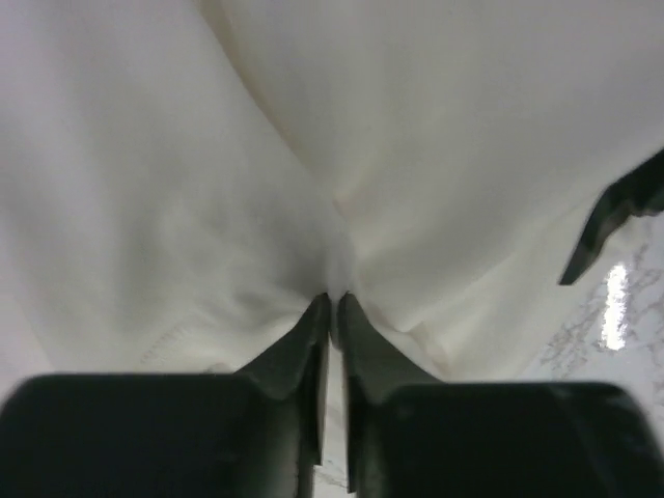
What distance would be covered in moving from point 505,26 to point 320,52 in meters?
0.055

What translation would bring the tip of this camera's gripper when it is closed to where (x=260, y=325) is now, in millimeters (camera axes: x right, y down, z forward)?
(-28, 11, 10)

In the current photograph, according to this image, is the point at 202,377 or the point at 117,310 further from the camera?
the point at 117,310

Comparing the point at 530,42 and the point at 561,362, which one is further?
the point at 561,362

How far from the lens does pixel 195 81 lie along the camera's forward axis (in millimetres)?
116

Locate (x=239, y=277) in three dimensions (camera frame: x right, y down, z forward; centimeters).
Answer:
(-3.6, 1.0, 14.7)

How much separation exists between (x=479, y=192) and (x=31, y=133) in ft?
0.481

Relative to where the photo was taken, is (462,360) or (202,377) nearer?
(202,377)

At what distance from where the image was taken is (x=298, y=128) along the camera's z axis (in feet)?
0.419

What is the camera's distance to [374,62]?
11.8 centimetres

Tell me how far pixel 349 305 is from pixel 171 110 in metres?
0.079

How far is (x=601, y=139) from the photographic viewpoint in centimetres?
13.5

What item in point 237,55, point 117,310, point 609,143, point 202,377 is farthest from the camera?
point 117,310

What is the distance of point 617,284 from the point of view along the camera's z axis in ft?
0.591

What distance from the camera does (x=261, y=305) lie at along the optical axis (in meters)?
0.153

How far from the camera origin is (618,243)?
0.167m

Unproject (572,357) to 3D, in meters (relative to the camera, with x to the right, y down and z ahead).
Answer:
(0.121, 0.055, 0.208)

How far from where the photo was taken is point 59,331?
15.9 cm

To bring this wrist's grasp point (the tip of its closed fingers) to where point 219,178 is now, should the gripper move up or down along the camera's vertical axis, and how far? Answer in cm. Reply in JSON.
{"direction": "up", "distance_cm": 4.1}

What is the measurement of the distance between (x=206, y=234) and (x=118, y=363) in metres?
0.076

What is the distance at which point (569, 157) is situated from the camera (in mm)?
138

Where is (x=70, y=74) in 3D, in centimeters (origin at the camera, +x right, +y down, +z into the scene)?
(-7.7, -5.1, 11.5)

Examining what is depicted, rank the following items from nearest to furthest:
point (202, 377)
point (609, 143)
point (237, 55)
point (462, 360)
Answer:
1. point (202, 377)
2. point (237, 55)
3. point (609, 143)
4. point (462, 360)

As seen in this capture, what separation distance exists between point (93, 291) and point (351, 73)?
4.78 inches

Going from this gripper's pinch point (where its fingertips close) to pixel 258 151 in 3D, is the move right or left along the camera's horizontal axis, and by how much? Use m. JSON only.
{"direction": "left", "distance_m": 0.023}

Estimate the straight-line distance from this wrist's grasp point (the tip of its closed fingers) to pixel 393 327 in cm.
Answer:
3.6

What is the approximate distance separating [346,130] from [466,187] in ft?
0.156
